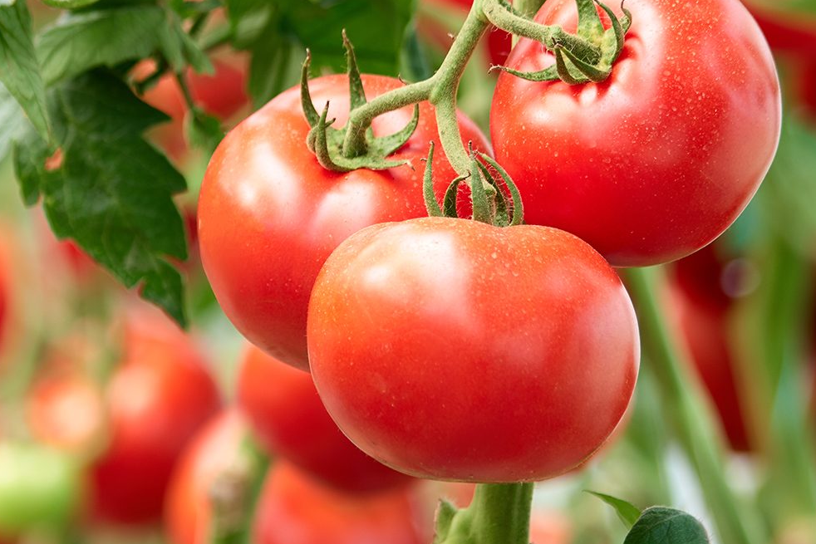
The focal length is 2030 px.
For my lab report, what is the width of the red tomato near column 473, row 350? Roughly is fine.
3 inches

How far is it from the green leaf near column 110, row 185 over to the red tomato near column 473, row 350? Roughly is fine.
7 inches

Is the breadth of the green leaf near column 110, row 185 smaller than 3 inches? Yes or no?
yes

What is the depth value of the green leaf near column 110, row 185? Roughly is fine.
22 inches

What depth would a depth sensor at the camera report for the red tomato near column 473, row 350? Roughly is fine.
17 inches

